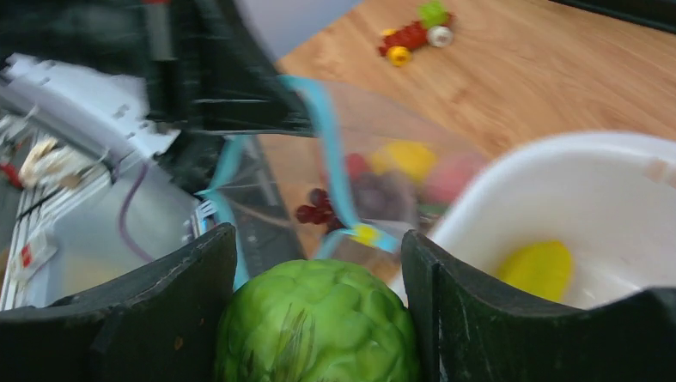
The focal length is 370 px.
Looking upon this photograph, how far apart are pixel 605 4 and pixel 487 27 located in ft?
0.45

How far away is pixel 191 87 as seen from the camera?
215mm

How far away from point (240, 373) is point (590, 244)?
32.6cm

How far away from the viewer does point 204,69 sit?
0.716 feet

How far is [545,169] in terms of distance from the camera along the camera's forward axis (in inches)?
10.22

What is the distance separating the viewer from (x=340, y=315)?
0.10 metres

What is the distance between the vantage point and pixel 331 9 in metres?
0.71

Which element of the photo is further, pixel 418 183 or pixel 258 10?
pixel 258 10

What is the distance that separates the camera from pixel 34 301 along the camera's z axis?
2.134ft

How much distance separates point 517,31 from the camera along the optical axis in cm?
50.1

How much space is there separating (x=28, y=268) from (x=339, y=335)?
32.93 inches

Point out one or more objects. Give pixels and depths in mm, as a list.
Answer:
- bumpy green fruit (317, 330): 93 mm

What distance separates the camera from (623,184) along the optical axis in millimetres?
249

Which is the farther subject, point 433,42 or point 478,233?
point 433,42

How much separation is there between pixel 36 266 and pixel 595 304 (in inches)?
34.47

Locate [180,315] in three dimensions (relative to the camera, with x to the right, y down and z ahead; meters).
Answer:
(-0.039, 0.031, 0.091)

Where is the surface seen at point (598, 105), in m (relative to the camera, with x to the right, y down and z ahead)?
(0.288, -0.095, 0.407)

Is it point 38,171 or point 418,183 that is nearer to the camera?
point 418,183
